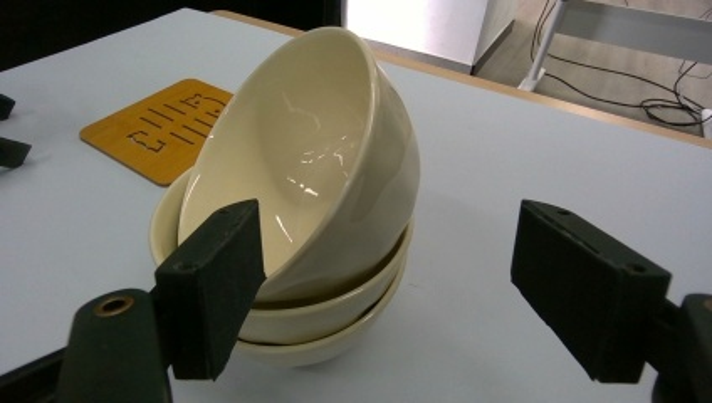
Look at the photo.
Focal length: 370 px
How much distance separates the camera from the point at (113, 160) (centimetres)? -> roughly 33.0 cm
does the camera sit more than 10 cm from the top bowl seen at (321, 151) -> yes
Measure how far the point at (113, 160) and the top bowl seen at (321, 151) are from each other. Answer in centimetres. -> roughly 24.2 cm
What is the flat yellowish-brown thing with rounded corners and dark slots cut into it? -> It looks like a trivet or coaster-like board with a cut-out pattern.
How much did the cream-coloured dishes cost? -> Can't tell from the photo.
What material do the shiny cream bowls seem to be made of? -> They seem to be made of glazed ceramic.
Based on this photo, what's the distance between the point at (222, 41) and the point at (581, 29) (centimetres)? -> roughly 171.8 cm
